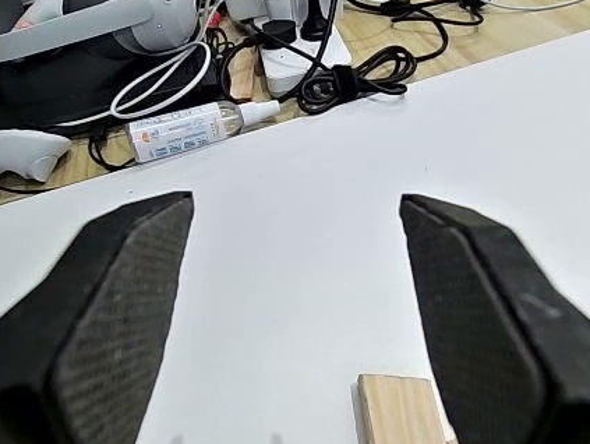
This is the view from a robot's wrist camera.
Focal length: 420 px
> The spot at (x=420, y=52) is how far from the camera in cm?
Approximately 46.0 cm.
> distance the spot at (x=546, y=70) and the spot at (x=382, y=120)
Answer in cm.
Approximately 17.0 cm.
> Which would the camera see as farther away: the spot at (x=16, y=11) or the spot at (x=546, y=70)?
The spot at (x=16, y=11).
